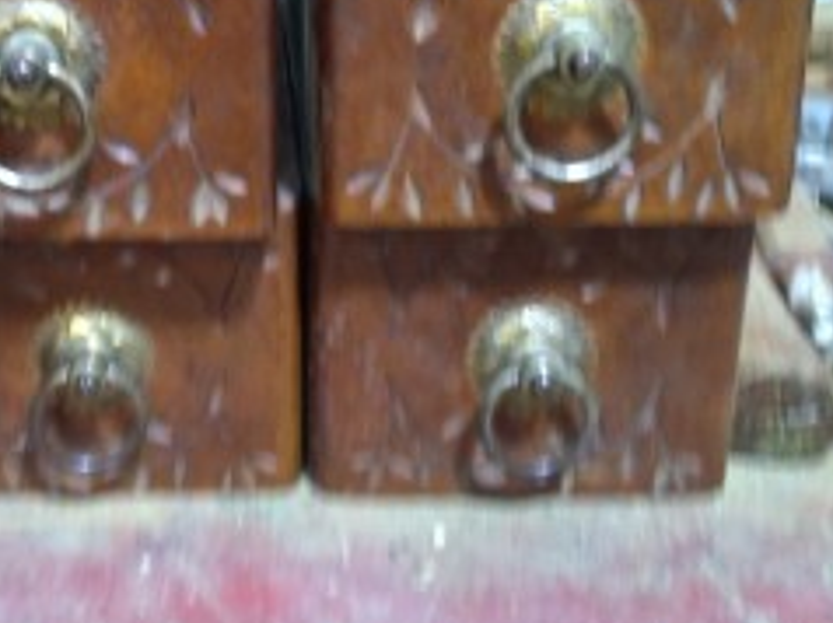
Query: I'm wondering how far the brass ring at x=586, y=162 is from the surface at x=631, y=313. Report lengths in inches. A rough figure will do.
Result: Going straight from the surface at x=631, y=313 to the brass ring at x=586, y=162 covers 3 inches.
Query: The brass ring at x=586, y=162 is how far from the camera? Report lengths in inches. A rough figure will do.
Result: The camera sees the brass ring at x=586, y=162 at a depth of 20 inches.
Query: How far do you reckon the surface at x=180, y=561 is from the surface at x=323, y=477? Report lengths in inches. A rough figure will do.
Result: The actual distance between the surface at x=180, y=561 and the surface at x=323, y=477 is close to 2 inches.
Query: What's the range from the camera to the surface at x=180, y=561? Report lengths in inches. A rough figure will do.
Result: In camera coordinates, the surface at x=180, y=561 has a depth of 21 inches.
Query: i need the depth for the surface at x=323, y=477
Report lengths in inches. A rough figure will do.
Result: The distance between the lens and the surface at x=323, y=477 is 22 inches.
Query: Estimate the distance between the camera and the surface at x=631, y=313. Report lengths in inches. A rough figure will do.
Result: The camera is separated from the surface at x=631, y=313 by 21 inches.
